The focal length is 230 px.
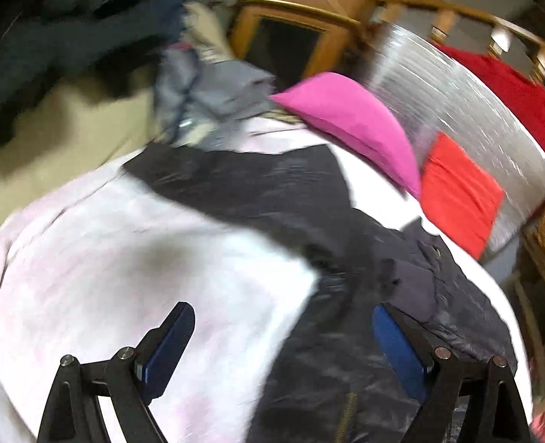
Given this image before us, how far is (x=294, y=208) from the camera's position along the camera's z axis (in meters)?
0.23

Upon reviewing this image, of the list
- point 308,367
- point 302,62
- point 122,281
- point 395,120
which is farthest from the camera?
point 302,62

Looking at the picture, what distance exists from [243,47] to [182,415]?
99.6cm

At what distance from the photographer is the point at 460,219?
0.61 meters

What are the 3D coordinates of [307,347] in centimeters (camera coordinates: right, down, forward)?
(3.1, 11.2, 18.4)

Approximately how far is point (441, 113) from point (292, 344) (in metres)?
0.96

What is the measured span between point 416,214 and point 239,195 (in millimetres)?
445

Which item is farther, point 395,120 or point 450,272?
point 395,120

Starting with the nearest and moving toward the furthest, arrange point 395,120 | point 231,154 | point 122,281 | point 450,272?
1. point 122,281
2. point 231,154
3. point 450,272
4. point 395,120

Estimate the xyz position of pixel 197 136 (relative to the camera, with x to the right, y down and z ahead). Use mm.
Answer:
(-139, -158, 395)

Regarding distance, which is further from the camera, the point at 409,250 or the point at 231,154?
the point at 409,250

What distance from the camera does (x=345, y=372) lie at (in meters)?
0.18

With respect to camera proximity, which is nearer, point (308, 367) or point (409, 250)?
point (308, 367)

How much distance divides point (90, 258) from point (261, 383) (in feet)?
0.75

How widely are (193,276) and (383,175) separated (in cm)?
46.3

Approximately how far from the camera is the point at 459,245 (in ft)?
1.99

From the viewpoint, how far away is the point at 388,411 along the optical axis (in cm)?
15.1

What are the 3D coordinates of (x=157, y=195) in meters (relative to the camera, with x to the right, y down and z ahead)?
(-0.169, -0.040, 0.311)

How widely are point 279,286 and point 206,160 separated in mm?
212

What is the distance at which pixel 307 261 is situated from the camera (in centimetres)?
29.1

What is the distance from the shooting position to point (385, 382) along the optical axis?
177 mm

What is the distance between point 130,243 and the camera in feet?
0.78

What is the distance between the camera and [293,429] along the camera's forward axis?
12.4 centimetres
